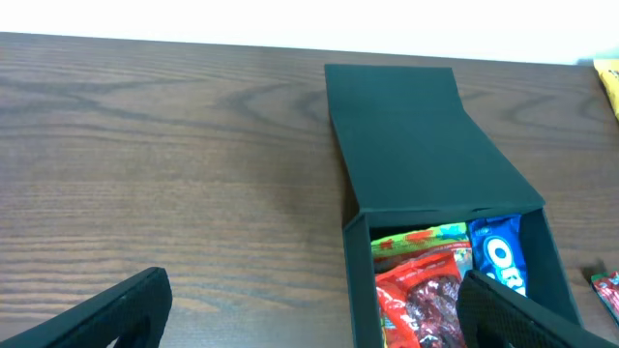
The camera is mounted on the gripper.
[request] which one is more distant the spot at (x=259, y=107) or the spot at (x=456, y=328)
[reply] spot at (x=259, y=107)
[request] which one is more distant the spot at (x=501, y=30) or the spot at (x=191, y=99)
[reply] spot at (x=501, y=30)
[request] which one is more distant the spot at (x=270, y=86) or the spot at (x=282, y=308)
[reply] spot at (x=270, y=86)
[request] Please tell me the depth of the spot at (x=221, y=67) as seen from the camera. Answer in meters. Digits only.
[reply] 0.433
